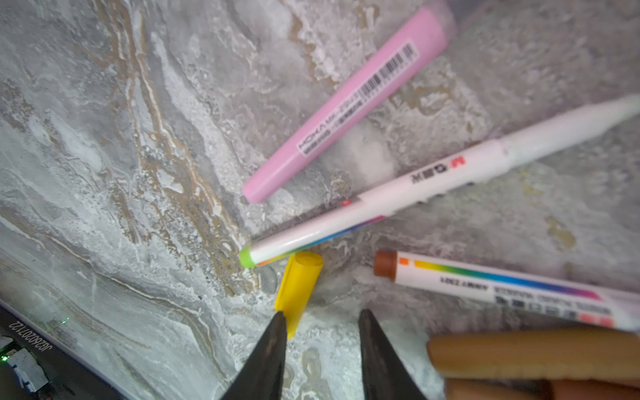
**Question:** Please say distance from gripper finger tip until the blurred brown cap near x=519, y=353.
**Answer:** I'd put it at 6.9cm.

